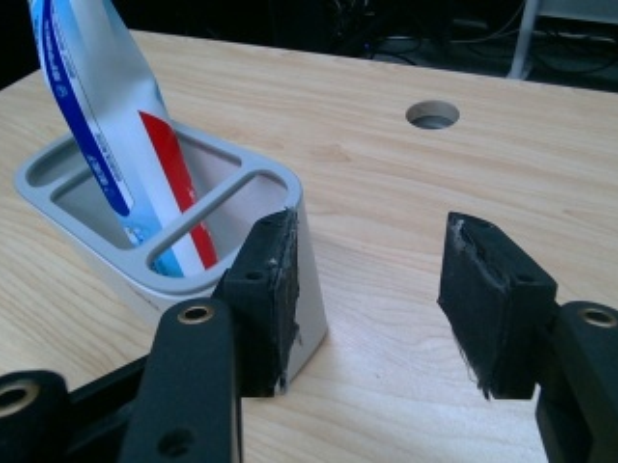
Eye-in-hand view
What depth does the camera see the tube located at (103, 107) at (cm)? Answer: 19.0 centimetres
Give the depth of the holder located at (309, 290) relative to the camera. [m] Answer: 0.215 metres
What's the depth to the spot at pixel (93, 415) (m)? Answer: 0.066 metres
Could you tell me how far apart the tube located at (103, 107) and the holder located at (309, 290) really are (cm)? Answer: 12.7 centimetres
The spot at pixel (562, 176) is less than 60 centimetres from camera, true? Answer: yes
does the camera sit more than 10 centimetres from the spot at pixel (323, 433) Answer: yes
